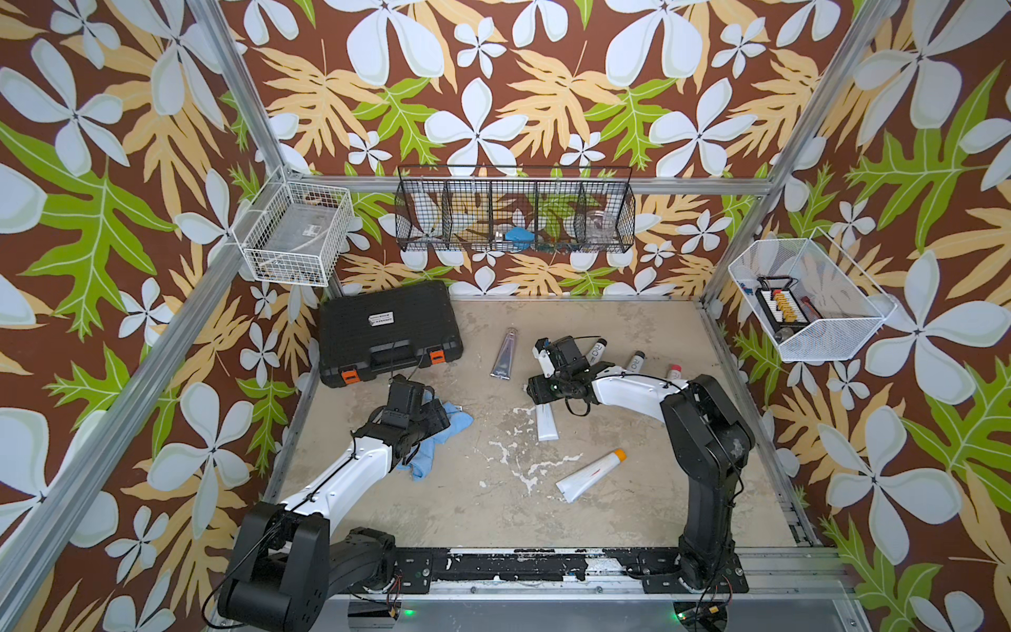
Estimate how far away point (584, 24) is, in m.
0.71
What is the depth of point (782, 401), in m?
0.94
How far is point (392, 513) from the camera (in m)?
0.83
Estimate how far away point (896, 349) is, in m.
0.64
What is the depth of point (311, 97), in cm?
81.3
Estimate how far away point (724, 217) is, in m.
1.04
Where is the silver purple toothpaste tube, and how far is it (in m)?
(501, 369), 1.057 m
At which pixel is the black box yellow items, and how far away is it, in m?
(785, 313), 0.824 m
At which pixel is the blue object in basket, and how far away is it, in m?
(522, 237), 0.967 m
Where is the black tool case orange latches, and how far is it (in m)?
(375, 332), 1.070 m
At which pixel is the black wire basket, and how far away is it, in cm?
(479, 208), 100.4 cm
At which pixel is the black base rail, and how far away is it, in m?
(657, 570), 0.758 m
